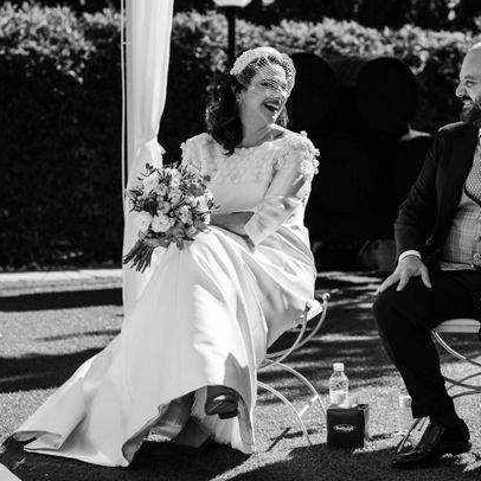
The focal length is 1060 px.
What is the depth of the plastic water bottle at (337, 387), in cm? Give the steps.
Edges: (337, 362), (339, 406)
Actual size ≈ 18.7 cm
Size in the image = √((339 - 337)² + (406 - 362)²) = 44 px
Distance from the camera = focal length · actual size / size in the image = 1060 · 18.7 / 44 = 450.5 cm
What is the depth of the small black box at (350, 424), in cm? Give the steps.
Edges: (351, 405), (351, 450)
Actual size ≈ 17.4 cm
Size in the image = 450 - 405 = 45 px
Distance from the camera = focal length · actual size / size in the image = 1060 · 17.4 / 45 = 409.9 cm
